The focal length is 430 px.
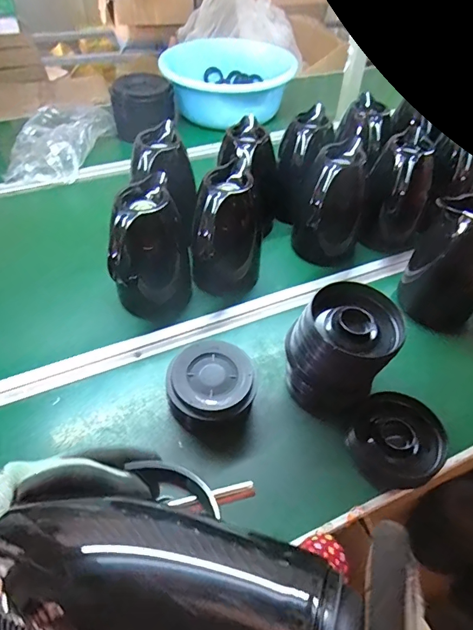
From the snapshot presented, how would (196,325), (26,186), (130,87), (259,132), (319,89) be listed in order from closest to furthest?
(196,325), (259,132), (26,186), (130,87), (319,89)

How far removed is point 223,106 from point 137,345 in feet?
2.629

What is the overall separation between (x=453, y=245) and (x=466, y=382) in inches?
8.44

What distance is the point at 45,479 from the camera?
0.910 feet

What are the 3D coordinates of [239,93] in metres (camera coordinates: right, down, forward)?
(0.008, -0.598, 1.161)

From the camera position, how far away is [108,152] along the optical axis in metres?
1.124

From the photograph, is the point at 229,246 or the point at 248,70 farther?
the point at 248,70

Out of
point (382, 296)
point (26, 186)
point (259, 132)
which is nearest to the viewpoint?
point (382, 296)

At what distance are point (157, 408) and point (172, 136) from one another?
47.9 centimetres

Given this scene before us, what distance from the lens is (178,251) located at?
72.0 cm

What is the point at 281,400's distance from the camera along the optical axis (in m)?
0.640

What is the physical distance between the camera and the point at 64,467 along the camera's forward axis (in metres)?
0.284

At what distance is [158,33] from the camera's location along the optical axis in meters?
2.436

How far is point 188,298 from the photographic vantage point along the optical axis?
0.758m

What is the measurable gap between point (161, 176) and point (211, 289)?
0.215 meters

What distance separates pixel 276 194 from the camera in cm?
90.3

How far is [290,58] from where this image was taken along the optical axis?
4.525 feet

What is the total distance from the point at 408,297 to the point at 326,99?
0.766 m

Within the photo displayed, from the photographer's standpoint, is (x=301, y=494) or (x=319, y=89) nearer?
(x=301, y=494)

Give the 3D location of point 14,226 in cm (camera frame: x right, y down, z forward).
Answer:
(-45.9, -18.4, 89.1)

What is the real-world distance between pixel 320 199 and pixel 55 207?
0.580 meters

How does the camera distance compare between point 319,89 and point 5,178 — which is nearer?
point 5,178

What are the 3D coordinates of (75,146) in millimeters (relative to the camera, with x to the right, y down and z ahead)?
(-369, -385, 985)
